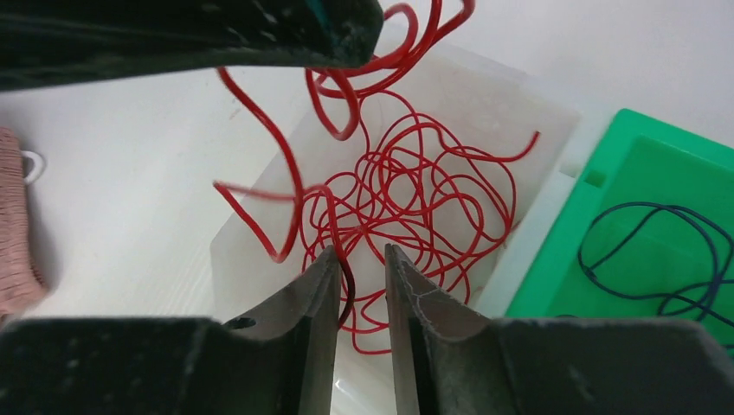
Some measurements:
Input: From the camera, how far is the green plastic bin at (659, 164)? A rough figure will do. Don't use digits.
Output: Six inches
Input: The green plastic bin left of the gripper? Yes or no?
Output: No
